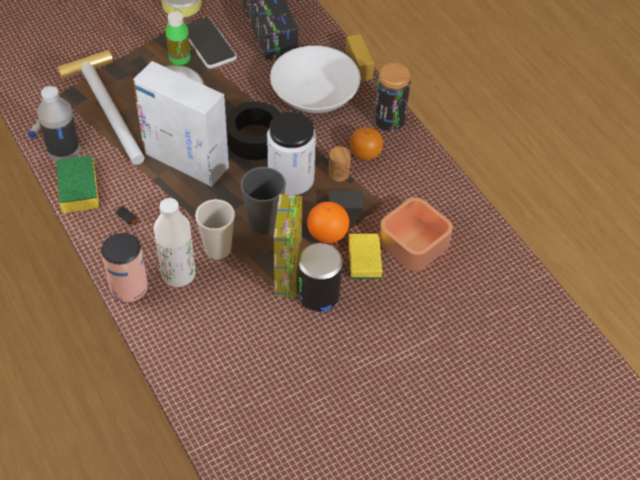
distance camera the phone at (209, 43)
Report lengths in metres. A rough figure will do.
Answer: Maybe 2.2 meters.
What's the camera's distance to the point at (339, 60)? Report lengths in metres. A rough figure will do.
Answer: That's 2.2 meters.
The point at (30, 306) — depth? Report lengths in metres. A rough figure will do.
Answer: Estimated at 2.7 meters.
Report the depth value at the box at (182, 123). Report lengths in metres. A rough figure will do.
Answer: Roughly 1.9 meters.
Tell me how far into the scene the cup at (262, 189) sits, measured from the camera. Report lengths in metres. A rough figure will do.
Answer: I'd estimate 1.9 meters.
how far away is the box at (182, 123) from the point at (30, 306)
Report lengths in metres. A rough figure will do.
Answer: Straight line: 1.0 meters.
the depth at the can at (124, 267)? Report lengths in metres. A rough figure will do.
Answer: I'd estimate 1.8 meters.
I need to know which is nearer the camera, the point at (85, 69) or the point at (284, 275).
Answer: Should be the point at (284, 275).
